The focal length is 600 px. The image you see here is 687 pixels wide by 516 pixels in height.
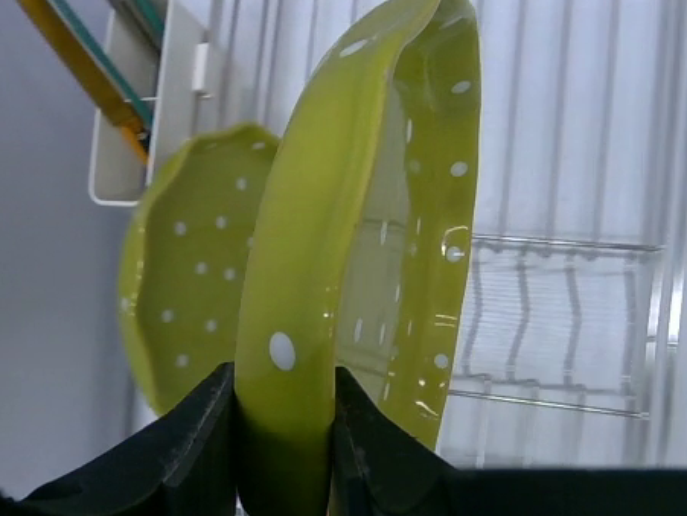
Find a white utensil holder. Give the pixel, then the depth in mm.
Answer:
(174, 113), 348 mm

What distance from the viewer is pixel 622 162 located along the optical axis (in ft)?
1.41

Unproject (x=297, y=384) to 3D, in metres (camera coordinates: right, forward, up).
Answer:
(-0.008, 0.107, -0.023)

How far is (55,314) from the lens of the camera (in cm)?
40.8

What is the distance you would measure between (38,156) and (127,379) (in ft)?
0.64

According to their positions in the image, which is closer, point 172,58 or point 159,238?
point 159,238

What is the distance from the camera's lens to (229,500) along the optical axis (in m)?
0.12

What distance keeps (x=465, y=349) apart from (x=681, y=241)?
161 millimetres

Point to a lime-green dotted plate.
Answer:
(367, 222)

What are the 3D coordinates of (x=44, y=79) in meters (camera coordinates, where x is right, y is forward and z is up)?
(-0.200, 0.396, 0.119)

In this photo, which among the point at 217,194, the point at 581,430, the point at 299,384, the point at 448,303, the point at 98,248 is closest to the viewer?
the point at 299,384

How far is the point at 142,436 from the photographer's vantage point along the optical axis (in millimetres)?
92

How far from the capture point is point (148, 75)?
0.38 m

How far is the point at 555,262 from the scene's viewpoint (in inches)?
16.84

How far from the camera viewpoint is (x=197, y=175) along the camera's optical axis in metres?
0.31

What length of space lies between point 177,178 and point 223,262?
5.4 cm

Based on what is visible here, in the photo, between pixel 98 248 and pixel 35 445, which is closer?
pixel 35 445

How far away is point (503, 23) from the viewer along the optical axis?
1.502 feet

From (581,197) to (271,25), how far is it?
27.5 cm
